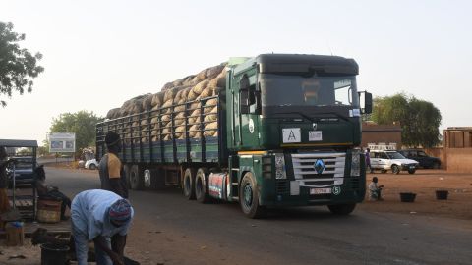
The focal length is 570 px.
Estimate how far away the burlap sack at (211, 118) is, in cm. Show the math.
Edge pixels: (203, 118), (217, 117)
Actual span: about 34.9 cm
Span in the image = sqrt((217 - 203)^2 + (118 - 117)^2) = 14 px
Distance = focal length * actual span / span in the image = 570 * 34.9 / 14 = 1420.9 cm
